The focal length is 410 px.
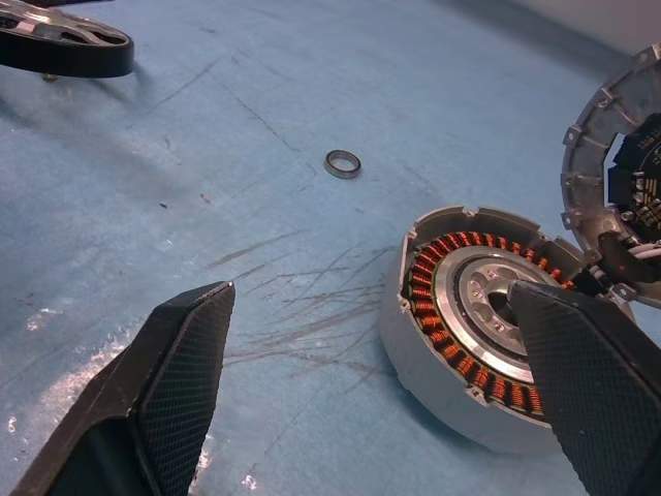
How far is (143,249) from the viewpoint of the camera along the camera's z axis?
0.668 feet

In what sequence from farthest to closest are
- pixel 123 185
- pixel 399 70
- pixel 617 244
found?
pixel 399 70, pixel 123 185, pixel 617 244

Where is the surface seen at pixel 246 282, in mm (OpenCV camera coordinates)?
(-39, 17, 202)

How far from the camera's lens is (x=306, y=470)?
0.504 ft

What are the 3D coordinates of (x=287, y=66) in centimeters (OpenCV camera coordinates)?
(-3.2, -15.7, 35.1)

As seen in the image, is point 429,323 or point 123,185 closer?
point 429,323

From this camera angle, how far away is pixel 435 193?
0.899 feet

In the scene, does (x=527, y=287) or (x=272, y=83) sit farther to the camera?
(x=272, y=83)

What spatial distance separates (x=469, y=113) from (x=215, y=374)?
33.9 centimetres

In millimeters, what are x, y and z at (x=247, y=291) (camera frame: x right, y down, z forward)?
(-38, 21, 198)

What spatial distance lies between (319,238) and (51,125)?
0.600 ft

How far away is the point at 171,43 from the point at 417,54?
0.238 metres

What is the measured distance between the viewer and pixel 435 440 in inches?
6.57

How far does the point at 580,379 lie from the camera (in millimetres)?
75

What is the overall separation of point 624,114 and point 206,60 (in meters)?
0.296

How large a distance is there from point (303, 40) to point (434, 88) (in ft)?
0.435

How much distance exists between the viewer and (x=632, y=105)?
0.146 m

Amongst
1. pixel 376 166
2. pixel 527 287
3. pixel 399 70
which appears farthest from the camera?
pixel 399 70

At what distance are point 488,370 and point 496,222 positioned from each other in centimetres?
8.3

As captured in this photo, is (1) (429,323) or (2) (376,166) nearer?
(1) (429,323)

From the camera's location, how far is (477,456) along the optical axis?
0.165 m

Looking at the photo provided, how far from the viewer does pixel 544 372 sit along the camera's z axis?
8.7cm

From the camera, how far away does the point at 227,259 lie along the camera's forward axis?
0.209 m
